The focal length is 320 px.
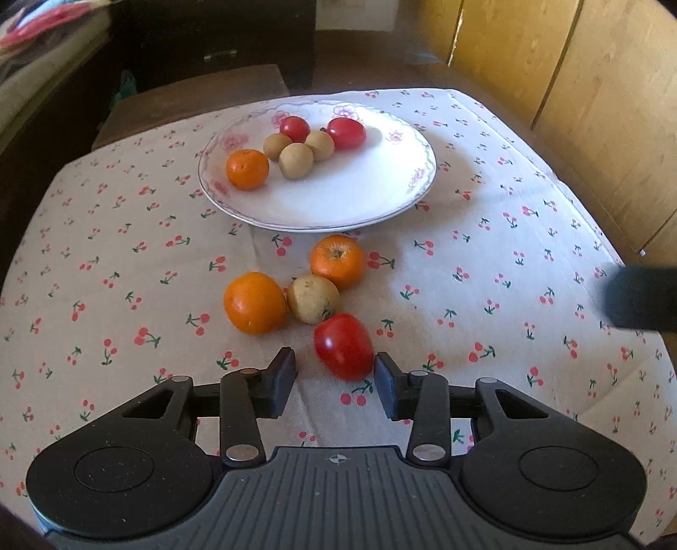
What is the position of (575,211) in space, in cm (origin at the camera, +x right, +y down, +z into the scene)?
(24.6, -7.8, 25.4)

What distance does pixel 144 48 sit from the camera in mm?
559

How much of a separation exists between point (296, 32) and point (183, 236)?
2.750 feet

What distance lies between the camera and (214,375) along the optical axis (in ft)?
0.539

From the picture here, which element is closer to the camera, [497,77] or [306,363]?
[306,363]

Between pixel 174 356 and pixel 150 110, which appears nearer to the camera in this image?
pixel 174 356

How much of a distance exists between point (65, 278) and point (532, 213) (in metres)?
0.412

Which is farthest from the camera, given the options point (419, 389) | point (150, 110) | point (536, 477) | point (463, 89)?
point (463, 89)

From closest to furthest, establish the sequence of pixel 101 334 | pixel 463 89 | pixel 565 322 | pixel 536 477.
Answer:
pixel 536 477 → pixel 101 334 → pixel 565 322 → pixel 463 89

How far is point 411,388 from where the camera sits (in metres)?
0.103

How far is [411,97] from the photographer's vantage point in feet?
1.173

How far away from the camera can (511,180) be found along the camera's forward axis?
0.272m

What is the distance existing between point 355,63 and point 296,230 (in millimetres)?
1213

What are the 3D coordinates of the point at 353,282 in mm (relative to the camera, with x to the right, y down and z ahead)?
(10, -3, 192)

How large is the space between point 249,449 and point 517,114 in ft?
3.103

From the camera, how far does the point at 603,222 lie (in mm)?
523

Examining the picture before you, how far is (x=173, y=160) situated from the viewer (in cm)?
27.6

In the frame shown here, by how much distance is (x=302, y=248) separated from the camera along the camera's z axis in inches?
8.55

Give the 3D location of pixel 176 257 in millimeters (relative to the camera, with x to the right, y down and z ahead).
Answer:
(-115, -21, 205)

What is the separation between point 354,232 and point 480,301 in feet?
0.334

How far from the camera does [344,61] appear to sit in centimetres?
104.0

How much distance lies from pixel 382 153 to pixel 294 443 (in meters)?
0.241
